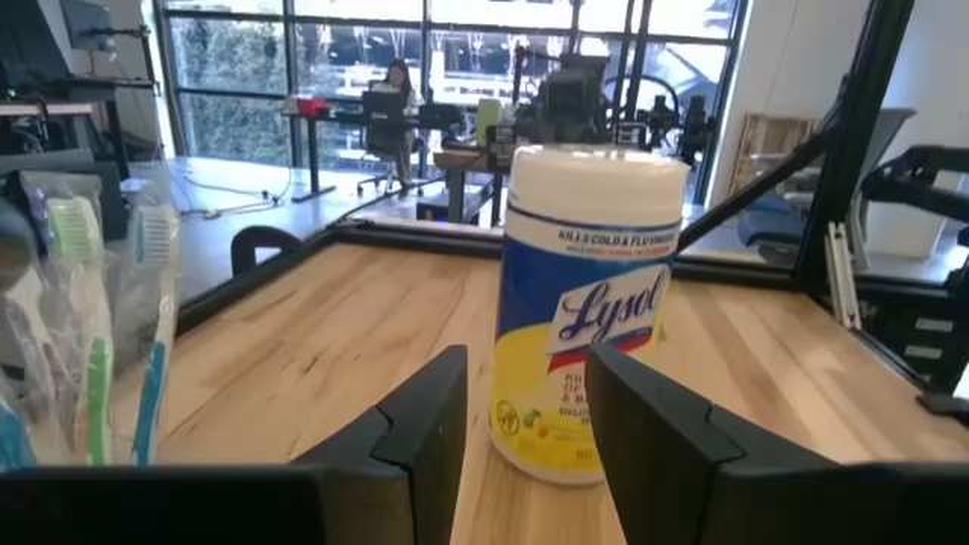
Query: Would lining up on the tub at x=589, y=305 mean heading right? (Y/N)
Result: Y
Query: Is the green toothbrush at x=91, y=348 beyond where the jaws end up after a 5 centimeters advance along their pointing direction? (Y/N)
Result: Y
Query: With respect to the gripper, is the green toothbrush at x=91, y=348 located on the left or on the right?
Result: left
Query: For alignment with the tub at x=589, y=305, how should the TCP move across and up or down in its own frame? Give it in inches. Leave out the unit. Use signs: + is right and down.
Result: (1.9, 2.2)
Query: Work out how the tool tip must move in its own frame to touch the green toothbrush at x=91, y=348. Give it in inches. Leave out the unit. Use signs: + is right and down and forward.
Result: (-7.6, 2.0, 4.0)
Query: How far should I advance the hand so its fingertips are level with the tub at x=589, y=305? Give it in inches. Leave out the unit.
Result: 6.3
